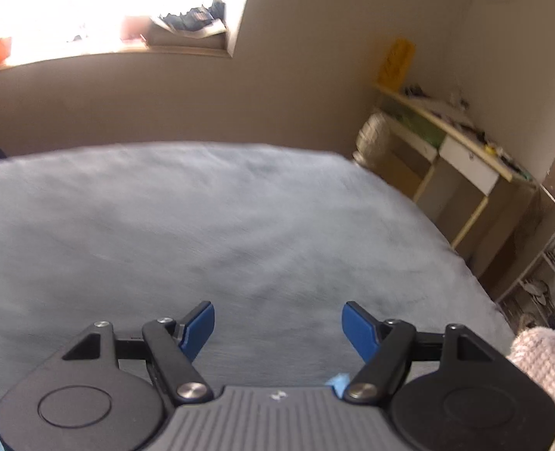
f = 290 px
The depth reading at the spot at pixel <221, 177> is 52 centimeters.
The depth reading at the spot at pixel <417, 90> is 122 centimeters.
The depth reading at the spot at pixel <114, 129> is 107 centimeters.
